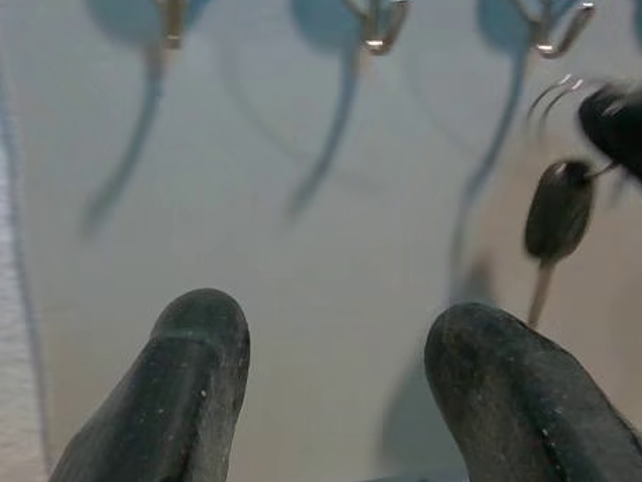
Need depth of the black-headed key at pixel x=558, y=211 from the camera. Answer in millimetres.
Close to 186 mm.
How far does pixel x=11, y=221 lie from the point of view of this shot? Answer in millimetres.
Around 176 mm.
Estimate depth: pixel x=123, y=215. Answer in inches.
About 7.3 in from the camera.
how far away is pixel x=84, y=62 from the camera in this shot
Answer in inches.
6.7 in, roughly.
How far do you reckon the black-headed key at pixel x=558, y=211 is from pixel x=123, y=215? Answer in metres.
The distance is about 0.141 m.
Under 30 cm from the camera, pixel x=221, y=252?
yes
